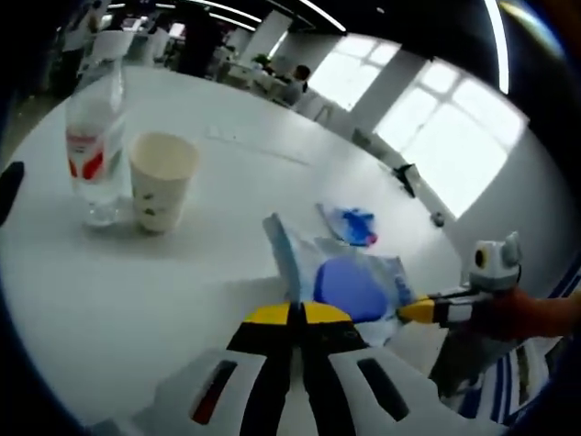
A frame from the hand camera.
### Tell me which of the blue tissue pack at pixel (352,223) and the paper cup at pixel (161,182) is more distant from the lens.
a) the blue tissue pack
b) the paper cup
a

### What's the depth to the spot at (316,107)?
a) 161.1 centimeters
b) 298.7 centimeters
b

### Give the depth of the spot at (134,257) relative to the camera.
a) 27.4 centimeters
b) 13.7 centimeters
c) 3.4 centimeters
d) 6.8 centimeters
b

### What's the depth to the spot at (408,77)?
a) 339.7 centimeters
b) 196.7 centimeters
b

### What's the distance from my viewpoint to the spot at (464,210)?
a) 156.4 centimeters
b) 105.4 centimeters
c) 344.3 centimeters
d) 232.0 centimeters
a

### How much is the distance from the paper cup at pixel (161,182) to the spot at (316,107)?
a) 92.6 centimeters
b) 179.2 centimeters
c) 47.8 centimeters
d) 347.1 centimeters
d

